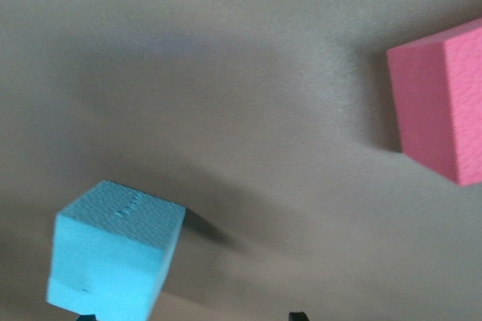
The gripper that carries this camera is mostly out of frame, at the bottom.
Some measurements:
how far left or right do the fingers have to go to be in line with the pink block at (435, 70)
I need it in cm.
9.8 to the right
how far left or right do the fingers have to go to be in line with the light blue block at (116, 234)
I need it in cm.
4.0 to the left
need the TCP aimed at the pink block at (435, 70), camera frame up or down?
up
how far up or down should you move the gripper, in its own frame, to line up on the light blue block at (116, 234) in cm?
4.0 up
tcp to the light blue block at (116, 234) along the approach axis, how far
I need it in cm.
1.1
